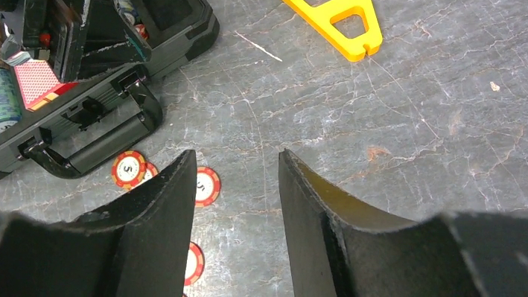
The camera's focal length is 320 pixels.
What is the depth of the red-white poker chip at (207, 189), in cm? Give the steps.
Actual span ≈ 3.6 cm
Edge pixels: (207, 205), (209, 168)
Span in pixels = √((209 − 207)² + (205 − 168)²) = 37 px
Distance = focal length × actual span / span in pixels = 320 × 3.6 / 37 = 31.1 cm
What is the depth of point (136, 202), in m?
0.086
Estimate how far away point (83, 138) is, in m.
0.370
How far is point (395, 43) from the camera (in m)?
0.326
